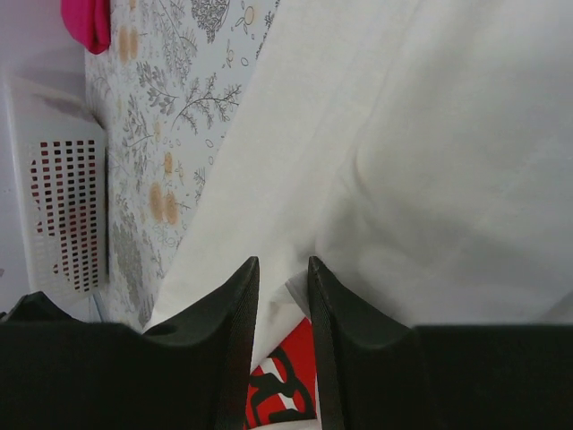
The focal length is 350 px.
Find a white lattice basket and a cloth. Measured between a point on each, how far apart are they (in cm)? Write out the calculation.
White lattice basket: at (58, 141), depth ≈ 43.0 cm
Cloth: at (86, 17), depth ≈ 40.3 cm
Offset across the image ≈ 14.6 cm
Depth offset = 43.0 - 40.3 = 2.7 cm
Straight-line distance = √(offset across the image² + depth offset²) = √(14.6² + 2.7²) = 14.8 cm
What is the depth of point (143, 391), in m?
0.040
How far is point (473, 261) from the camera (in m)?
0.099
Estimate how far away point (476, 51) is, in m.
0.089
